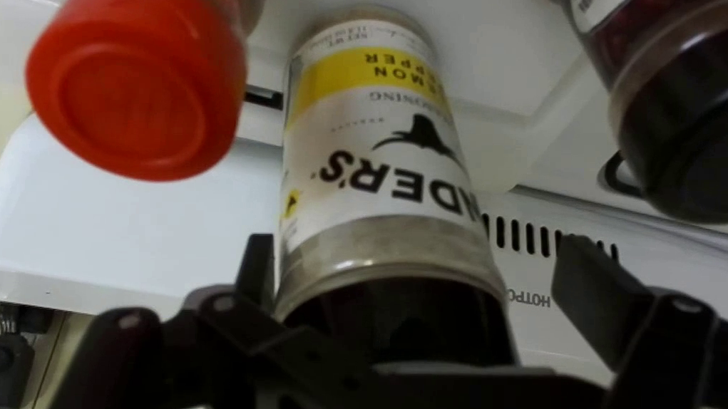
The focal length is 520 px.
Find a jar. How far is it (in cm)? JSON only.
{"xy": [137, 65], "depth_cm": 10.2}
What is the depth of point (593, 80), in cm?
23.5
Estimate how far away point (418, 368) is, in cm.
11.5
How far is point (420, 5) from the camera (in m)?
0.209
